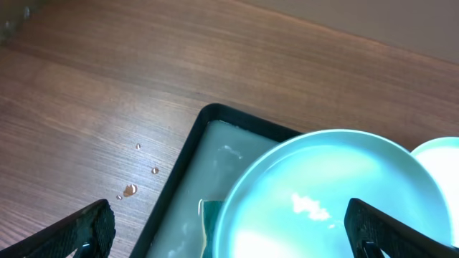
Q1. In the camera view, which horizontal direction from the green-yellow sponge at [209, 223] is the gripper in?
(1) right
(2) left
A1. 1

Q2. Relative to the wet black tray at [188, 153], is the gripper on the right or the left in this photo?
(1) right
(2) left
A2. 1

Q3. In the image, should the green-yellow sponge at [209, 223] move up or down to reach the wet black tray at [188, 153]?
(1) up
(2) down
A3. 1

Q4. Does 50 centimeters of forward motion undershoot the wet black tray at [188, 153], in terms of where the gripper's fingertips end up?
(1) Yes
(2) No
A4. 2

